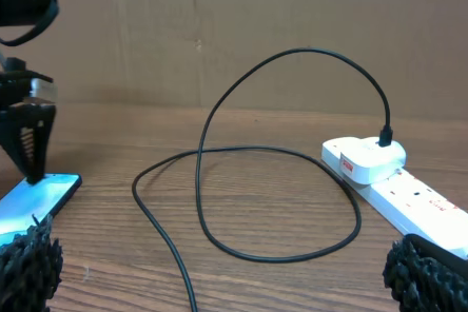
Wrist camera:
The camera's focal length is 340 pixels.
If the image is cropped to the columns between its right edge and the white power strip's center, is the phone's center inside the crop?
Answer: no
If a laser pointer's dot moved from the phone to the white power strip on a screen displaying this picture, would it travel right or left?
Answer: right
